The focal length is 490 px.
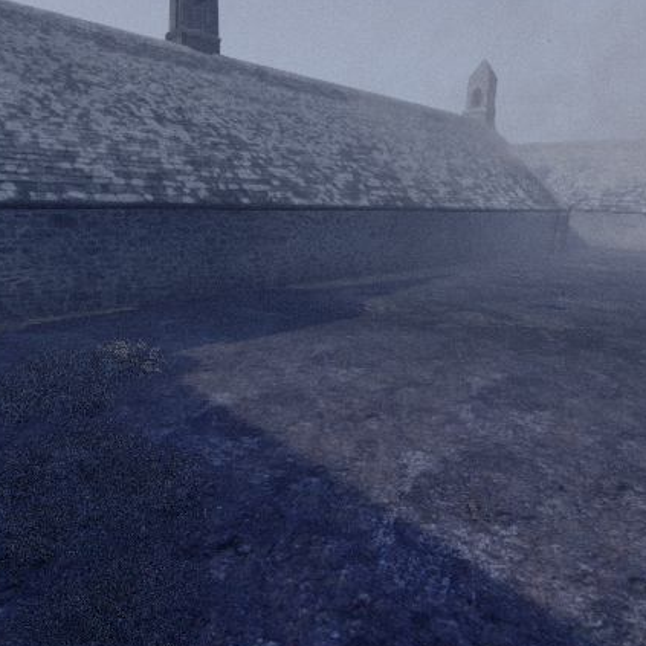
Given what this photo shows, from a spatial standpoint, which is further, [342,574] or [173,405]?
[173,405]

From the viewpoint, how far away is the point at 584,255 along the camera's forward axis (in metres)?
31.6

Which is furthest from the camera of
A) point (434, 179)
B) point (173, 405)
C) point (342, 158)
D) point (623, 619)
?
point (434, 179)

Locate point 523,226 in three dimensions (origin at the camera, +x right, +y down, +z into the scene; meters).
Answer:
(12.06, -5.90, 28.99)

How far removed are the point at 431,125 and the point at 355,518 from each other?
92.2 feet

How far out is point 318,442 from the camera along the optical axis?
271 inches

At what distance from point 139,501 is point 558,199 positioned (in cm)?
3426

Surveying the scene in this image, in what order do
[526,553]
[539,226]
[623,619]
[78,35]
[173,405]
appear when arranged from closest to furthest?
[623,619] → [526,553] → [173,405] → [78,35] → [539,226]

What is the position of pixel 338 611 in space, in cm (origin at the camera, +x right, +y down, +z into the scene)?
(13, 233, 425)

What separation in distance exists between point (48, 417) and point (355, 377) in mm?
4999

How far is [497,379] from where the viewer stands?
945 centimetres

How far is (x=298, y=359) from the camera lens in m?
10.1

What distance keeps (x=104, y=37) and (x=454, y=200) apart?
16.7 metres

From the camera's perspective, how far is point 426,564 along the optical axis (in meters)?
4.79

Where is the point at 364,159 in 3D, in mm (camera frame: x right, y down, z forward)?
(1879, -7472, 21522)

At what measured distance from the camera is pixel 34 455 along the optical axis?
18.4ft

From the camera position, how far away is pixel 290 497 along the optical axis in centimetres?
568

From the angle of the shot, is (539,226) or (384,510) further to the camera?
(539,226)

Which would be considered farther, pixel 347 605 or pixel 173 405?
pixel 173 405

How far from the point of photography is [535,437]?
7279 millimetres

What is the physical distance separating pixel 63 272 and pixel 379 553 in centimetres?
1088

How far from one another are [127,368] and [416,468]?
211 inches

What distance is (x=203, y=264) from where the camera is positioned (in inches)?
591
